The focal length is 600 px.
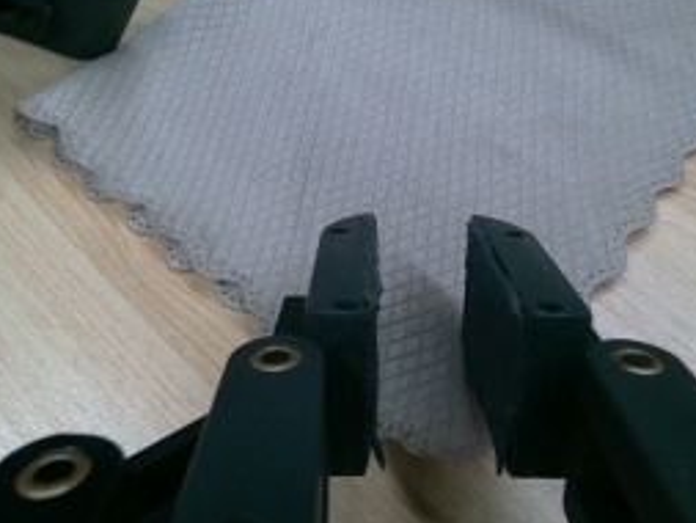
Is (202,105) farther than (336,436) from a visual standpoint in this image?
Yes

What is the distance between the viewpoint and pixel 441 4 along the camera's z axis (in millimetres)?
156

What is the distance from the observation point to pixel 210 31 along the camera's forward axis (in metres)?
0.16

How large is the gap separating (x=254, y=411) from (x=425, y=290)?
4.7 cm

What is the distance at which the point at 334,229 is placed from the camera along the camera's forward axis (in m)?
0.10

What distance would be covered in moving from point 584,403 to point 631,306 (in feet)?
0.17

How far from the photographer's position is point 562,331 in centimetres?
6.8

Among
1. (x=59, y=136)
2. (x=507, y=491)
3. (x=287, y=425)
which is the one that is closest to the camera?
(x=287, y=425)

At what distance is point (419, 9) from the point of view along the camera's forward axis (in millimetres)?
155

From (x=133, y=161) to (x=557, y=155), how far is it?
0.10 m

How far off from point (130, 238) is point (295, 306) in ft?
0.18

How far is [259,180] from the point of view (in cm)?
13.2

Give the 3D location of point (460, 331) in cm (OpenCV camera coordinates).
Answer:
(1.9, 1.1, 9.8)

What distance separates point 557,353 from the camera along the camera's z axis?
0.07 meters

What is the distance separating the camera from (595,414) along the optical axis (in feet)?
0.21

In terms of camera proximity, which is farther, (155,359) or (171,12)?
(171,12)

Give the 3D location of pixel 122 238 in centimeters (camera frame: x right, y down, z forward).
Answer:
(-4.7, -0.5, 12.8)

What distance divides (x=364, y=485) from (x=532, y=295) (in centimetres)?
4.8

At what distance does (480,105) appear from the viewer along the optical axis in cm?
13.7

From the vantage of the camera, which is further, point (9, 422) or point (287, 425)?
point (9, 422)

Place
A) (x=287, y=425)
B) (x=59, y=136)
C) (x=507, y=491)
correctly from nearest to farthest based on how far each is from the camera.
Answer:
1. (x=287, y=425)
2. (x=507, y=491)
3. (x=59, y=136)

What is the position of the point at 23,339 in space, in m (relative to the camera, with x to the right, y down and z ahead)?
(-0.062, 0.015, 0.118)

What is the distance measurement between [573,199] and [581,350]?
0.06 metres
